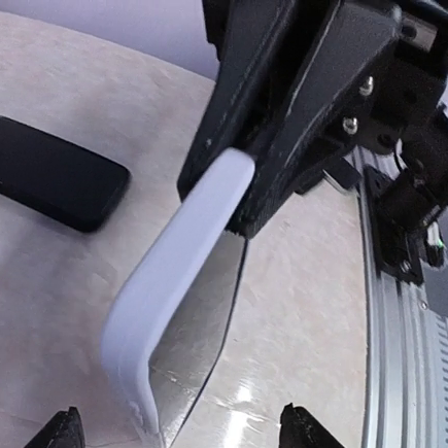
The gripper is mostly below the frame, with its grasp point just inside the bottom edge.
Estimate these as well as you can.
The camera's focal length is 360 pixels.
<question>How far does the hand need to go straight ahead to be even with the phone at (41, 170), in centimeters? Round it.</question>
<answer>Around 21 cm.</answer>
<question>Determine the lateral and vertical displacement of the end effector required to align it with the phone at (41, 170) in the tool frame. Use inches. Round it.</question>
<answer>4 in to the left; 1 in up.</answer>
